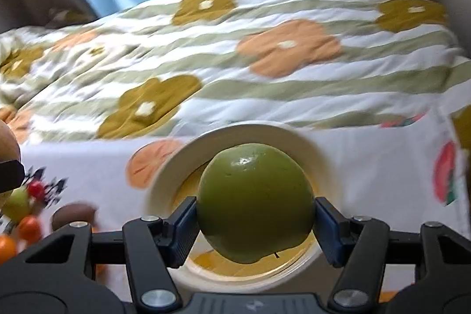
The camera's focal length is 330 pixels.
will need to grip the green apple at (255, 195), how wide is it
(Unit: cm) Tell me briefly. The green apple at (255, 195) has a width of 4.6cm.
